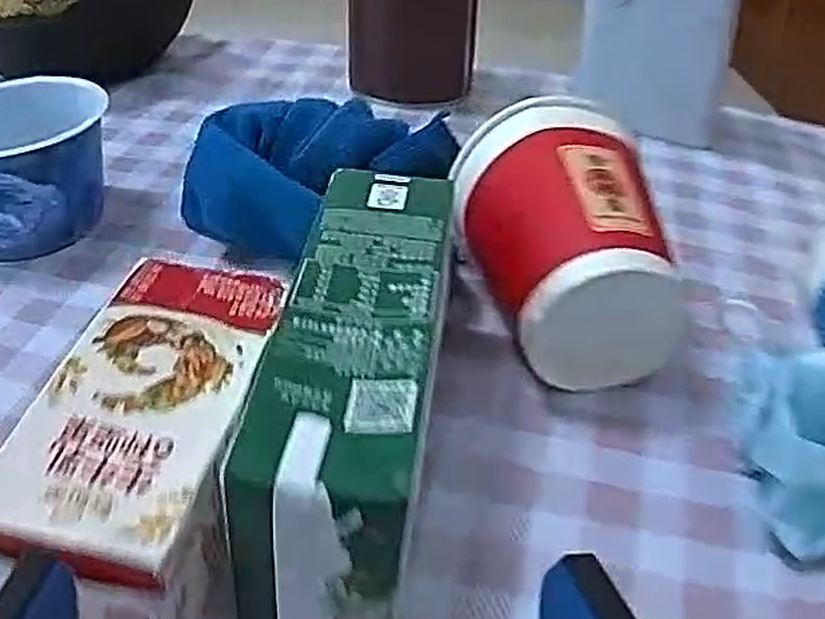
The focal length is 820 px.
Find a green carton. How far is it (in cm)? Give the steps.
Position in the image: (322, 468)
Edge pixels: (250, 390), (426, 417)
Apparent size = √((426 − 250)² + (417 − 390)²) = 178 px
Physical size ≈ 3.7 cm
Depth = focal length × physical size ÷ apparent size = 820 × 3.7 ÷ 178 = 17.0 cm
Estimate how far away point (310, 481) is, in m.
0.154
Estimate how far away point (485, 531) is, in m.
0.208
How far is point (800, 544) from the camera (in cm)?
18.8
